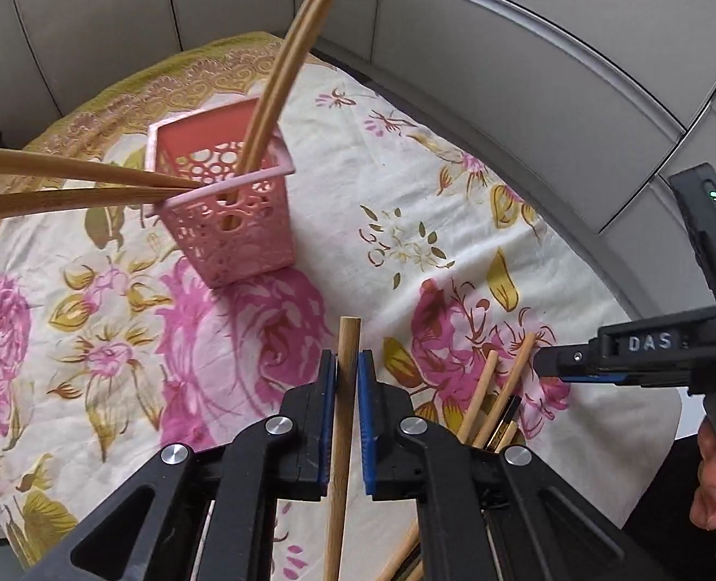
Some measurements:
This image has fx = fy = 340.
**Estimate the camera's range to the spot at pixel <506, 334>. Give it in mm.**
roughly 229 mm

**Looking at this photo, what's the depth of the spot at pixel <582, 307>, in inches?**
roughly 9.5 in

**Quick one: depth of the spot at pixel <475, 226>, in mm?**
roughly 267 mm

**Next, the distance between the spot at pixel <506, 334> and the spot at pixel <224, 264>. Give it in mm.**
roughly 204 mm

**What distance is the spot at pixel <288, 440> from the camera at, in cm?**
roughly 7.5 cm

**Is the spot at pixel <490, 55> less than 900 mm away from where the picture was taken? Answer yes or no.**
yes

